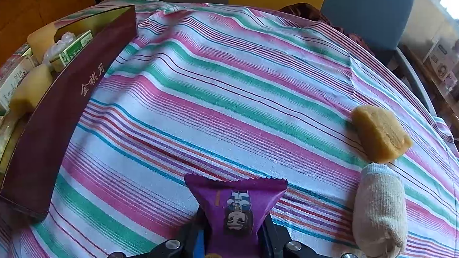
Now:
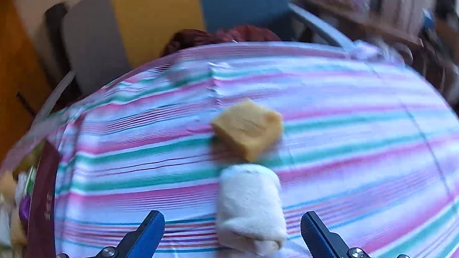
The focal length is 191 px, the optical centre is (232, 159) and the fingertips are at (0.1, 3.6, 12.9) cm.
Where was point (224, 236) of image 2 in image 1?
[374, 231]
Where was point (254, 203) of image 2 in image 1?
[401, 210]
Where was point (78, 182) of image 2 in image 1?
[159, 70]
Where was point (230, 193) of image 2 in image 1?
[388, 190]
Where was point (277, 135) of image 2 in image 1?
[397, 156]
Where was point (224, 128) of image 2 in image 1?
[373, 122]
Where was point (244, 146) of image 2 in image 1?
[390, 152]
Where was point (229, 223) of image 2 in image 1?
[386, 219]
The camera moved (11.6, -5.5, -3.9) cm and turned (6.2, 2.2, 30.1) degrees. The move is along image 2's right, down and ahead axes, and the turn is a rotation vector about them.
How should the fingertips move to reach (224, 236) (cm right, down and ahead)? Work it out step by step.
In image 1: (374, 231)
Lens distortion: too large to triangulate
Depth by eye: about 14.1 cm
Right of the camera: about -0.6 cm
Down from the camera: about 6.0 cm
From the fingertips = (right, down, depth) - fingertips = (-0.6, 6.0, 14.1) - (0.1, 3.6, 12.9) = (-0.7, 2.4, 1.2) cm
Would closing now pinch that exact spot? no
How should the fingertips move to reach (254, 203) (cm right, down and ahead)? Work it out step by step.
In image 1: (401, 210)
Lens distortion: too large to triangulate
Depth by eye: about 14.4 cm
Right of the camera = (x - centre x) * depth / focal length = (254 - 232) * 14.4 / 191 = 1.7 cm
Down from the camera = (y - centre y) * depth / focal length = (203 - 159) * 14.4 / 191 = 3.3 cm
From the fingertips = (right, down, depth) - fingertips = (1.7, 3.3, 14.4) - (0.1, 3.6, 12.9) = (1.6, -0.3, 1.5) cm
Would closing now pinch that exact spot? maybe
